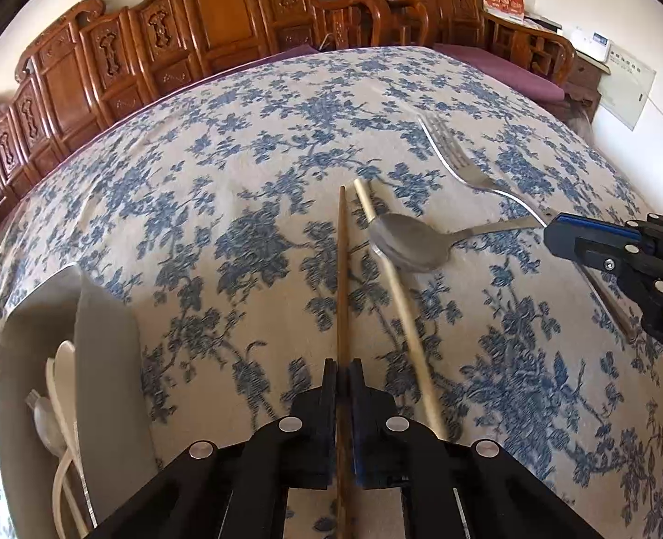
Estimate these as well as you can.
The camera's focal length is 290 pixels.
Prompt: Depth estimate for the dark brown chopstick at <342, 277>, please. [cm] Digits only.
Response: 15

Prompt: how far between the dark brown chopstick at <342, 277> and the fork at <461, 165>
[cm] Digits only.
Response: 14

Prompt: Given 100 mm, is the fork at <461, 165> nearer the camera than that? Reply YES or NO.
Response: NO

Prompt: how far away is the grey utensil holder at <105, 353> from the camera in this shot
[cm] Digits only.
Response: 11

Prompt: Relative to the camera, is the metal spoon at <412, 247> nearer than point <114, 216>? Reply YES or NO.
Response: YES

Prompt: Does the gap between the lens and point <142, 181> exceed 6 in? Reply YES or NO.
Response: YES

